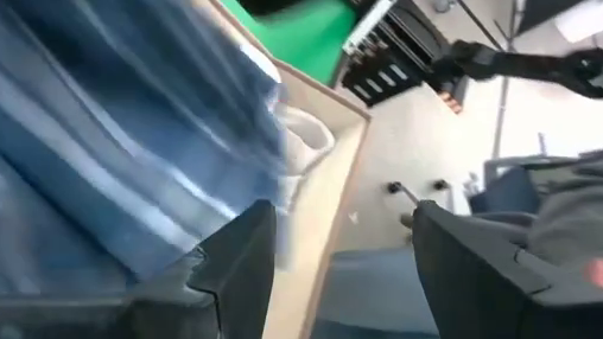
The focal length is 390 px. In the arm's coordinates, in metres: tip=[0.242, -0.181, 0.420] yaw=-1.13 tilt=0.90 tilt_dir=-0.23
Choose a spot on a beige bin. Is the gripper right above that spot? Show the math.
Beige bin: at (318, 215)
Spot straight below the gripper: (141, 248)
Gap right in the image ≈ 0.184 m
Gap up in the image ≈ 0.044 m
Image right, in the arm's axes = (cos(yaw), sin(yaw)) = (cos(-1.13), sin(-1.13)) = (0.427, -0.904)
Image up, in the arm's axes = (-sin(yaw), cos(yaw)) = (0.904, 0.427)
Move = gap right × image right + gap up × image up = 0.184 × (0.427, -0.904) + 0.044 × (0.904, 0.427) = (0.118, -0.148) m
Target = tip + move = (0.242, -0.181) + (0.118, -0.148) = (0.360, -0.329) m
Distance to move = √(0.118² + (-0.148)²) = 0.189 m
Lined up (within 0.02 m)? 0.189 ≥ 0.02, so no
